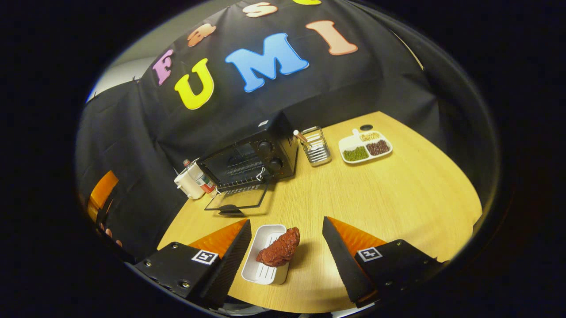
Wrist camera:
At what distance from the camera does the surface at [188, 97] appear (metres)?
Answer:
I'd estimate 0.649 m.
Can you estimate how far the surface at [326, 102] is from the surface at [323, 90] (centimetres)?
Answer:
It comes to 6.7 cm.
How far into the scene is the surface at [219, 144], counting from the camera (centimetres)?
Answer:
50.7 cm from the camera.
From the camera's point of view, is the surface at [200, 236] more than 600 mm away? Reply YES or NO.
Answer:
NO
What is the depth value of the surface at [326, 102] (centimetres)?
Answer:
59.0 cm.
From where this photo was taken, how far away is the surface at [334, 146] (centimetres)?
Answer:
49.9 cm.
